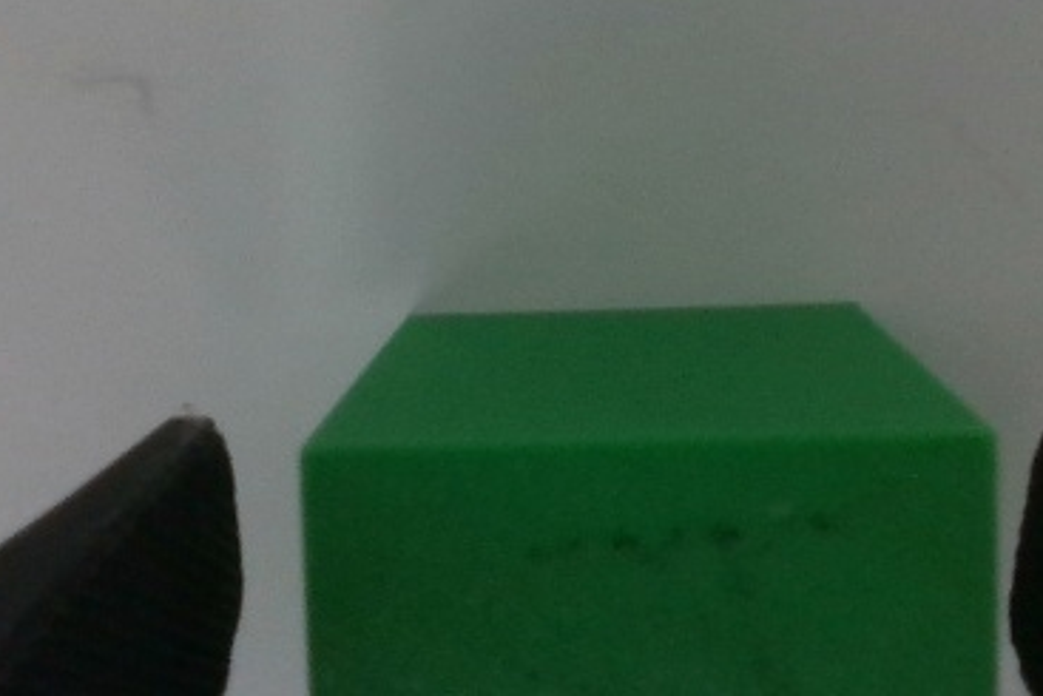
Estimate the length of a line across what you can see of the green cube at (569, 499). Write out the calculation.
True size ≈ 5.3 cm
Edges: (305, 499), (993, 499)
Size in the image = 993 − 305 = 688 px
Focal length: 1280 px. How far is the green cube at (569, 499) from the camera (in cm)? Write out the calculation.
Depth = focal length × true size / size in the image = 1280 × 5.3 / 688 = 9.9 cm
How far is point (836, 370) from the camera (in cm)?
12.0
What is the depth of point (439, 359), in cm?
12.9
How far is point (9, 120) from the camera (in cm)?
14.5
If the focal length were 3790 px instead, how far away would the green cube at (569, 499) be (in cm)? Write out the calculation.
Depth = focal length × true size / size in the image = 3790 × 5.3 / 688 = 29.2 cm
